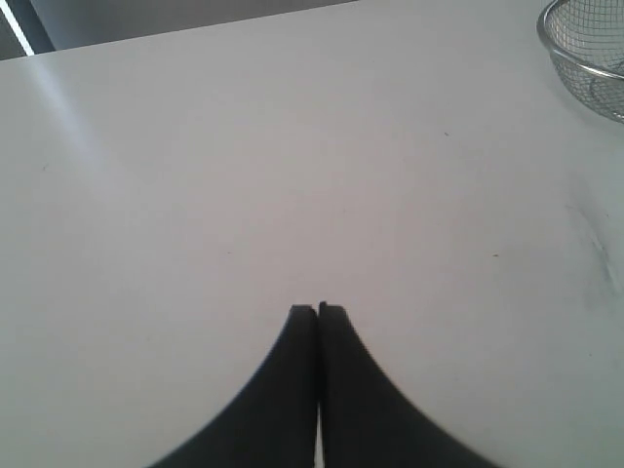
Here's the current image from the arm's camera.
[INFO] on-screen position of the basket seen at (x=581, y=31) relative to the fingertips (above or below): above
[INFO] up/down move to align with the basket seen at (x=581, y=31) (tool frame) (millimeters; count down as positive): -71
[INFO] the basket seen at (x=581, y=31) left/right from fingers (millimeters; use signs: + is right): 236
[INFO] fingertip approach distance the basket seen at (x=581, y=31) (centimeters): 35.2
